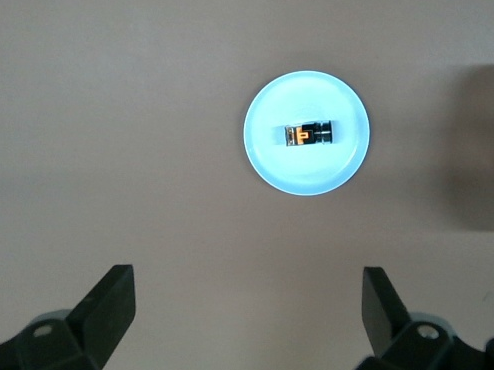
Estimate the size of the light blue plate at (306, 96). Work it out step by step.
True size ~ 18.6 cm
Opposite edges: (262, 177), (350, 89)
Size in the image = sqrt((350 - 262)**2 + (177 - 89)**2) = 124 px
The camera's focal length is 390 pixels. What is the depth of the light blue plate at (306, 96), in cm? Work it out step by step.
Distance = focal length * true size / size in the image = 390 * 18.6 / 124 = 58.5 cm
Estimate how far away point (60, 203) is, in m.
0.617
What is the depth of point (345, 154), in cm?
58.9
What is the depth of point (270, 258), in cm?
62.0
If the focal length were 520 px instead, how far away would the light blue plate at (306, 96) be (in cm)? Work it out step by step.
Distance = focal length * true size / size in the image = 520 * 18.6 / 124 = 78.0 cm
